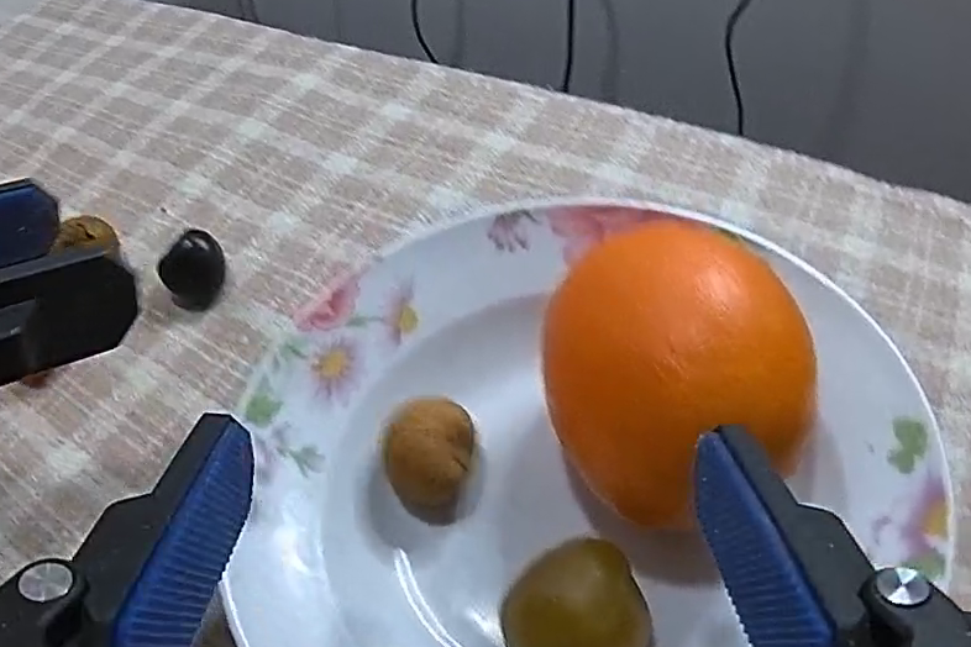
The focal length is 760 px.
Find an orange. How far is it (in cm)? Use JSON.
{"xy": [676, 332], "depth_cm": 15.1}
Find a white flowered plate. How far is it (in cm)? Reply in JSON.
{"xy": [367, 617], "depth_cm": 16.2}
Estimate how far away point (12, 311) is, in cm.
10.6
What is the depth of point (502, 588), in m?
0.17
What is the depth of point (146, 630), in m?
0.07
